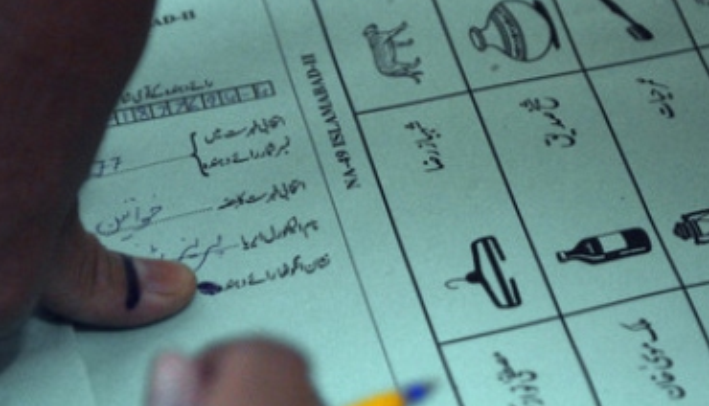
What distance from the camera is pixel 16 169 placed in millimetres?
383

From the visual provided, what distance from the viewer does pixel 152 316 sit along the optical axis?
0.46 m

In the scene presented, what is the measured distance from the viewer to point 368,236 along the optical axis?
487mm

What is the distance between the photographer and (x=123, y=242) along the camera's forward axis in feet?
1.59

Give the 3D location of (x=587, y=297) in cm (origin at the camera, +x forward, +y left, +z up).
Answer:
(47, -9, -3)

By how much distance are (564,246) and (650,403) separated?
70 mm

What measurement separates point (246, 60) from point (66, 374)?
15 centimetres

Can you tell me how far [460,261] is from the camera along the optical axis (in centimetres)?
48

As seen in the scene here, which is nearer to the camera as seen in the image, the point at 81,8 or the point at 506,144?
the point at 81,8

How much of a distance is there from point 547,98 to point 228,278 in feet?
0.50

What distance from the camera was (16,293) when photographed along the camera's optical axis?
0.40 meters

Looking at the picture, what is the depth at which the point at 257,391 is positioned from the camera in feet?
0.81

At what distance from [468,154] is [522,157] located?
2 centimetres

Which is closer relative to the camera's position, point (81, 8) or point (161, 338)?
point (81, 8)

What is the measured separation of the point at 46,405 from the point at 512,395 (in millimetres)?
161

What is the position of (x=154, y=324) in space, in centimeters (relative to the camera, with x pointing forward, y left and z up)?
(46, 7, -4)

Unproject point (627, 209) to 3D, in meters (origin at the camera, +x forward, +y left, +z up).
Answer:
(0.50, -0.11, 0.00)

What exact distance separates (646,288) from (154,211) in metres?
0.19

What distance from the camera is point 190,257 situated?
48cm

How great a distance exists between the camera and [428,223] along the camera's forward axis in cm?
49

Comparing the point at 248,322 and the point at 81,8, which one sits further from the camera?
the point at 248,322
